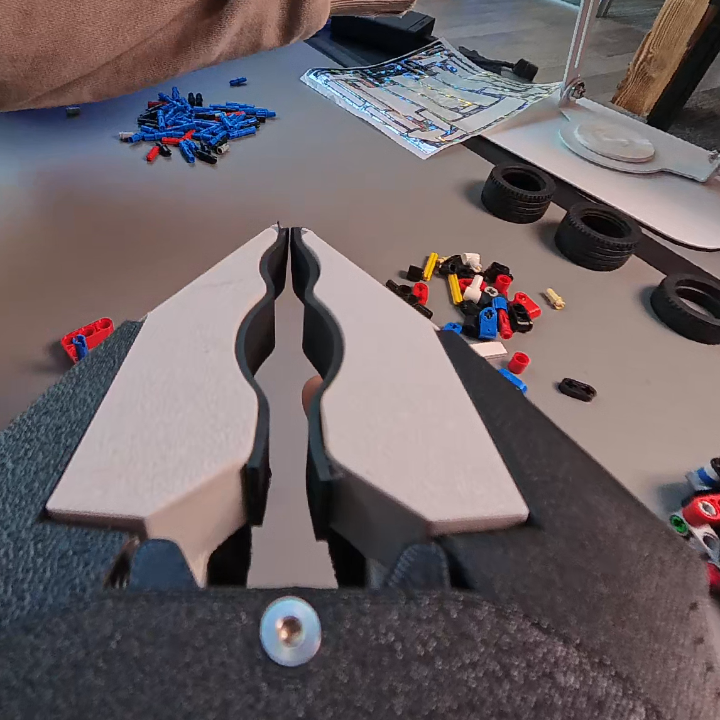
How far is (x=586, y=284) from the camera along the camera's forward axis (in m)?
0.313

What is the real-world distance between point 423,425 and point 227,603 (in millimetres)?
37

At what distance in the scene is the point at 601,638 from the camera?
0.062 meters

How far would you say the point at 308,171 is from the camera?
1.119 feet

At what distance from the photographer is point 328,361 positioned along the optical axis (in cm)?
10.6

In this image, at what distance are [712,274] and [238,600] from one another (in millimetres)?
378

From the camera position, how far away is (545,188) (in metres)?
0.339

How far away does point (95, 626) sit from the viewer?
5.2 centimetres

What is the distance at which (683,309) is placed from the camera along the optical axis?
0.957 feet

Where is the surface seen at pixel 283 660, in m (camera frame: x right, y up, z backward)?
(-0.008, -0.028, -0.054)

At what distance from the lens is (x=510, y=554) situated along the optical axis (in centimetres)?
6.8

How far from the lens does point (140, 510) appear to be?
6.5 centimetres

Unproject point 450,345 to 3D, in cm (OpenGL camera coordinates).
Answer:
(1.6, 0.4, -9.5)

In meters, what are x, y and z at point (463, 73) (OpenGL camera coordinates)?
(0.106, 0.301, -0.501)
